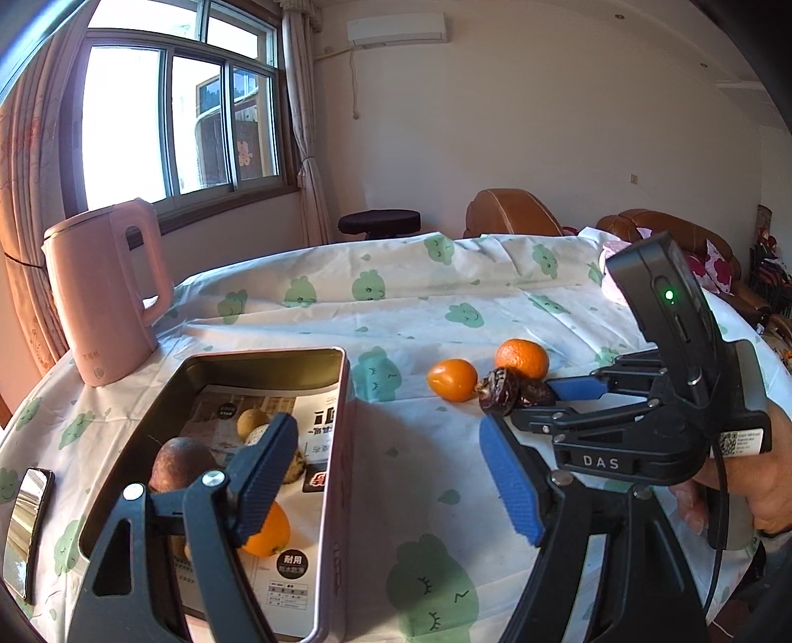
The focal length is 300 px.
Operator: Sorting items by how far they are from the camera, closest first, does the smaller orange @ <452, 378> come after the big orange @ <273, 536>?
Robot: Yes.
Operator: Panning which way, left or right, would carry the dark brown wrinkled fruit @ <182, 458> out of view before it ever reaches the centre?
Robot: Right.
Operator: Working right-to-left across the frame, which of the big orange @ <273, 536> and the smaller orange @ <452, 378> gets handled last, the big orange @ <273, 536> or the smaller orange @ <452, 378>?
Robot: The big orange.
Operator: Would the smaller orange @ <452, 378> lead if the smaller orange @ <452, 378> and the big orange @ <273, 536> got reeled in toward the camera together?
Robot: No.
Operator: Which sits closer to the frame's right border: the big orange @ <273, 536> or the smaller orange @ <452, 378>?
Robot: The smaller orange.
